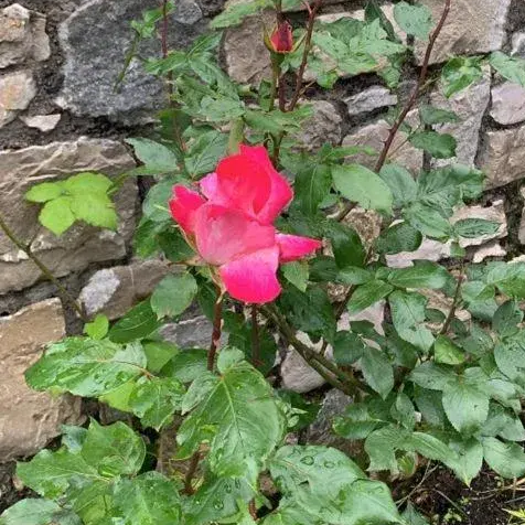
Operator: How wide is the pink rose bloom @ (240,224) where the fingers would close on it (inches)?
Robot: 4.0 in
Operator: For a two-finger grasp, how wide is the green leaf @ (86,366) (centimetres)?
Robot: 4.1 cm
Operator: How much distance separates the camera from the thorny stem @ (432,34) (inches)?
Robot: 56.5 in
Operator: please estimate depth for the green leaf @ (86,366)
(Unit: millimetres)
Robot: 970 mm
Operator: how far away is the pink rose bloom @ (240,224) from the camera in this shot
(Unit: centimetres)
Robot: 92.5 cm
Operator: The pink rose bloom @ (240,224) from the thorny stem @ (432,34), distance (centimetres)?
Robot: 56.4 cm
